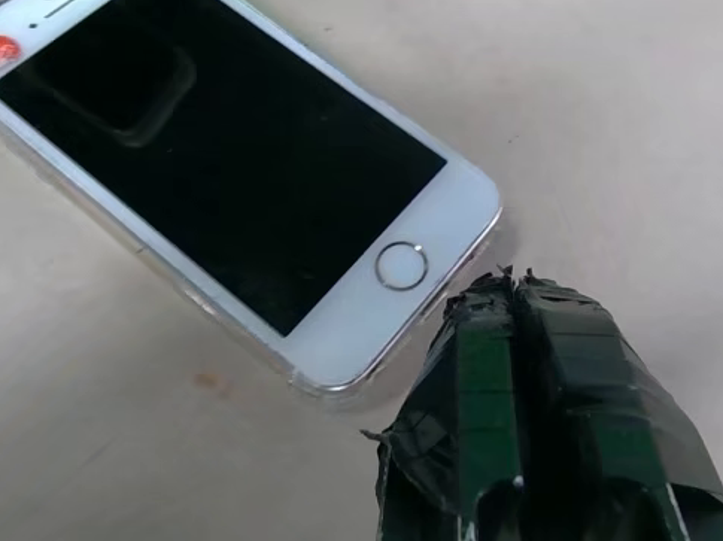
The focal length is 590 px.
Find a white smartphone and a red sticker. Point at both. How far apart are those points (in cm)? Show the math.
White smartphone: pixel (312, 216), depth: about 12.3 cm
Red sticker: pixel (3, 45), depth: about 13.0 cm
Offset in the image plane: about 8.1 cm
Depth offset = 13.0 - 12.3 = 0.7 cm
Straight-line distance = sqrt(offset in the image plane^2 + depth offset^2) = sqrt(8.1^2 + 0.7^2) = 8.1 cm
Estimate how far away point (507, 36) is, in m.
0.158
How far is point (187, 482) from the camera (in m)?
0.110
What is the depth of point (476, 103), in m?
0.148
